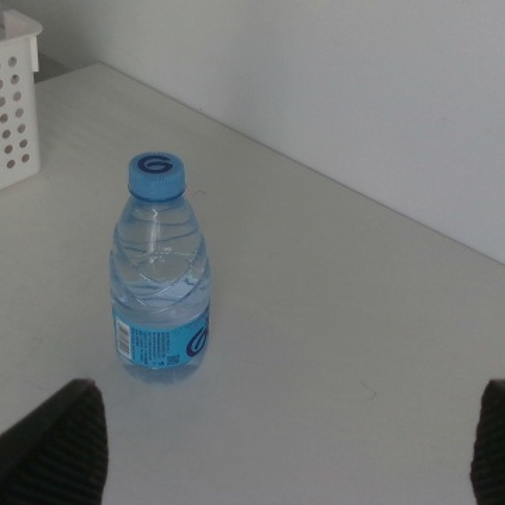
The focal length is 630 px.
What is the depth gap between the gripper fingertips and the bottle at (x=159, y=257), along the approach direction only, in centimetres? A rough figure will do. 24 centimetres
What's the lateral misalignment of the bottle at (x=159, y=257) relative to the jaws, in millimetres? 64 millimetres left
